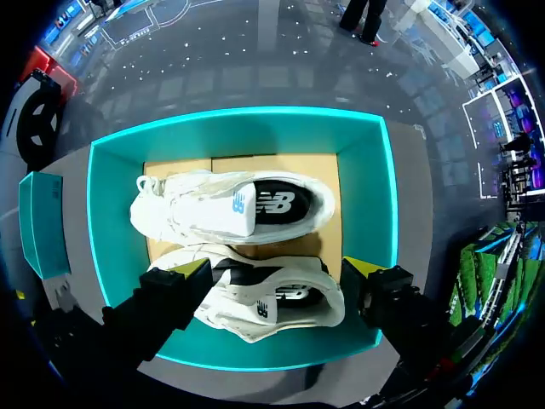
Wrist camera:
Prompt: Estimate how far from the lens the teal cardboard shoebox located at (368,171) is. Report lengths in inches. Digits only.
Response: 8.2

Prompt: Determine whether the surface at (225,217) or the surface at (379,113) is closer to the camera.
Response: surface at (225,217)

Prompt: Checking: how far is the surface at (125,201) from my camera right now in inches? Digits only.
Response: 8.6

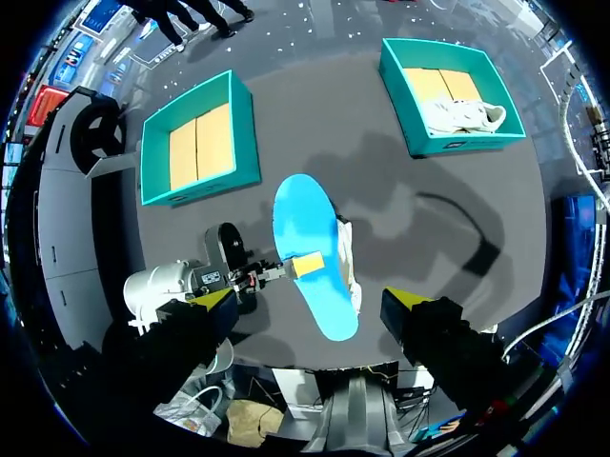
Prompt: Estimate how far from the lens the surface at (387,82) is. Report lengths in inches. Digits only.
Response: 17.2

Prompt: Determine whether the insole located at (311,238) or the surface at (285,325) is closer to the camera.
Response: insole located at (311,238)

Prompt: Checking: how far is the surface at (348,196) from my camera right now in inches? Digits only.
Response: 19.7

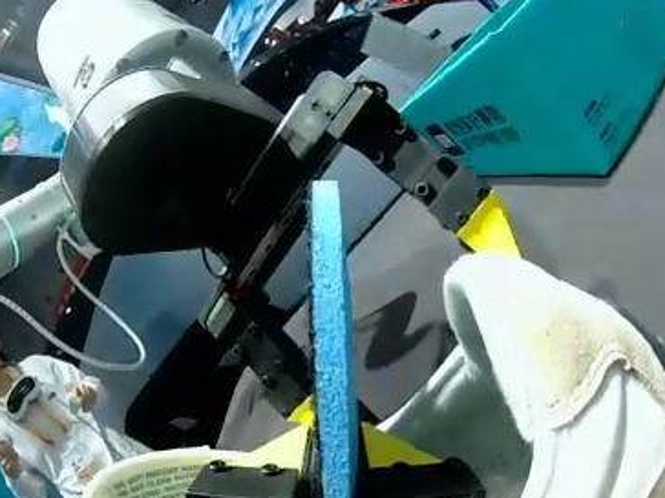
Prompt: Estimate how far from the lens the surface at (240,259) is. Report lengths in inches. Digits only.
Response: 6.7

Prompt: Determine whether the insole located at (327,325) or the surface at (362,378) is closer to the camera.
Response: insole located at (327,325)

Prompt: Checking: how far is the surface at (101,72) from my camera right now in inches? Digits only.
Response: 6.3

